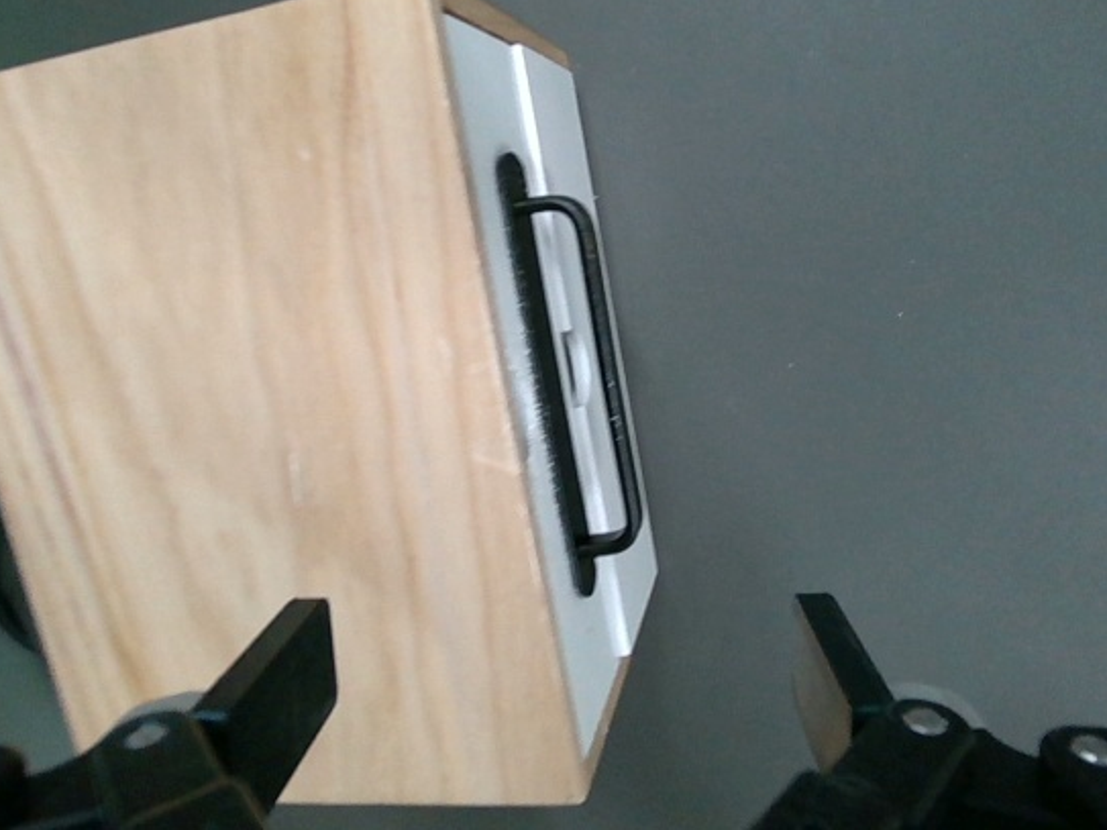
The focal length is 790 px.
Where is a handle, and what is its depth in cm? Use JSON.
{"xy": [590, 545], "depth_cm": 36.6}
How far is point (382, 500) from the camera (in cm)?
32.6
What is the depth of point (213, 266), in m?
0.320
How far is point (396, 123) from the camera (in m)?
0.293
